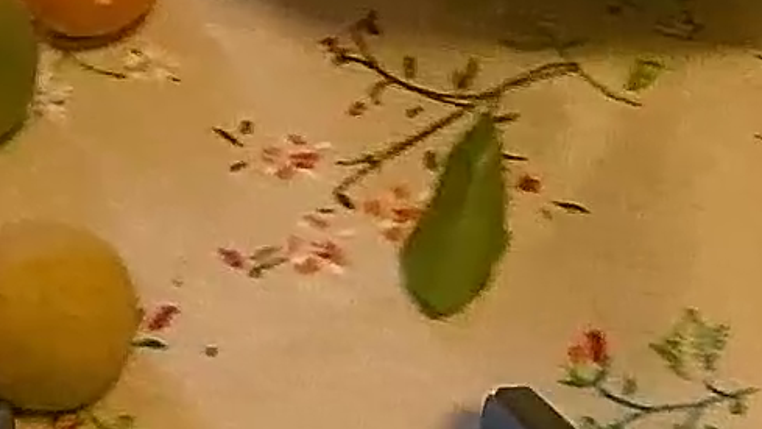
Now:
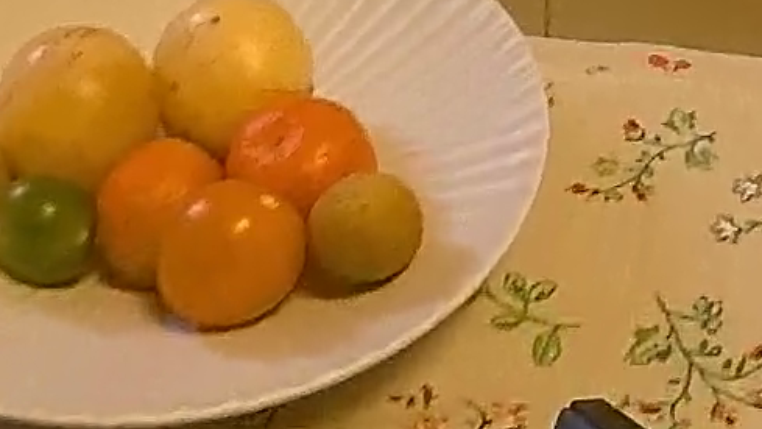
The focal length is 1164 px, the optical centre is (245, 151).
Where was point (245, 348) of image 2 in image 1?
out of view
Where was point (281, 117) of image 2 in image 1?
out of view
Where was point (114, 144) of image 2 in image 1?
out of view
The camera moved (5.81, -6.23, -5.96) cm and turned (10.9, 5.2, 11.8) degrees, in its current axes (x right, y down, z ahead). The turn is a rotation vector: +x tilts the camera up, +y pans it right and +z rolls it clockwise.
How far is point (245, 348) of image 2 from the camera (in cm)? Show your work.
Match in image 1: out of view, so can't triangulate
Depth by eye ≈ 26.0 cm
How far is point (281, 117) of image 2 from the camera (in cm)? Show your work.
Match in image 1: out of view, so can't triangulate
Depth by eye ≈ 28.9 cm
